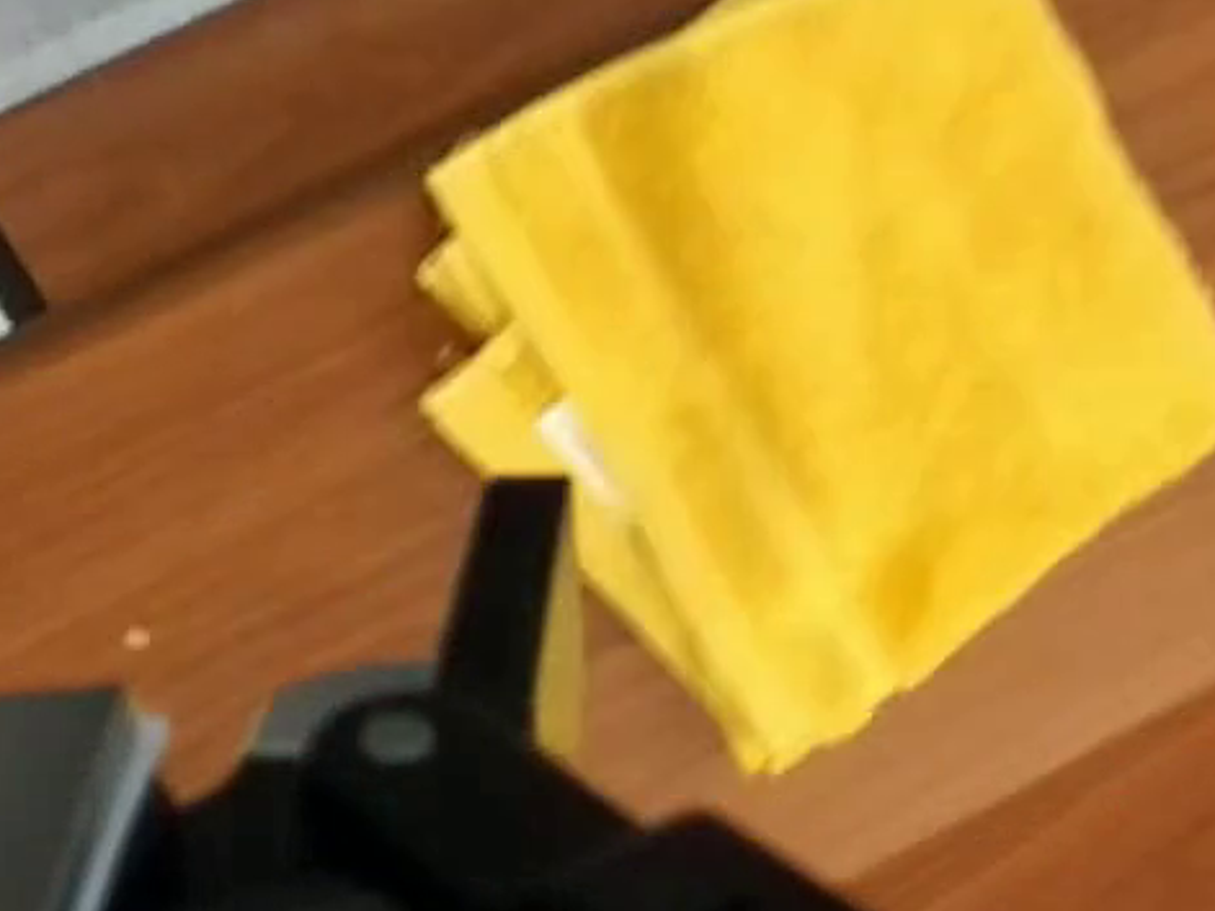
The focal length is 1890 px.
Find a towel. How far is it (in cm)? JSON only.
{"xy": [821, 285], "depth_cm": 47.2}
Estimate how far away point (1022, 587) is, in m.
0.50
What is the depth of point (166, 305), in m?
0.45
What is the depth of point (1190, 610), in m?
0.54
